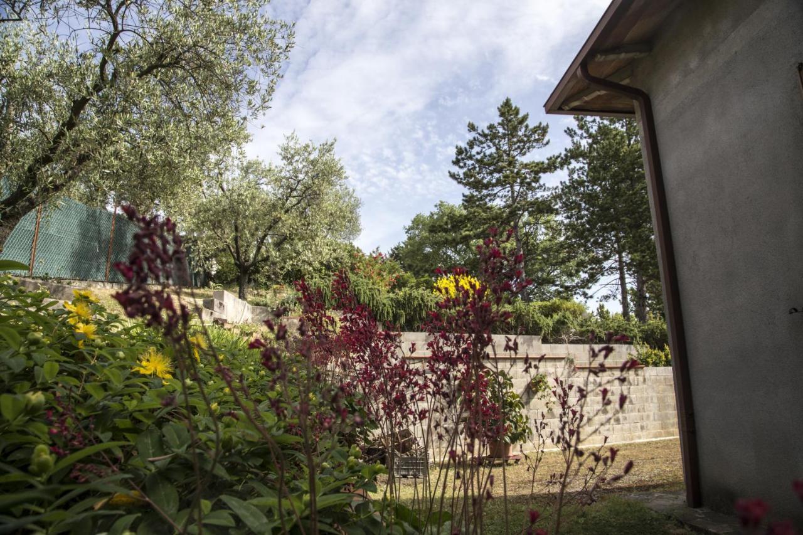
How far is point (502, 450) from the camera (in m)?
7.445
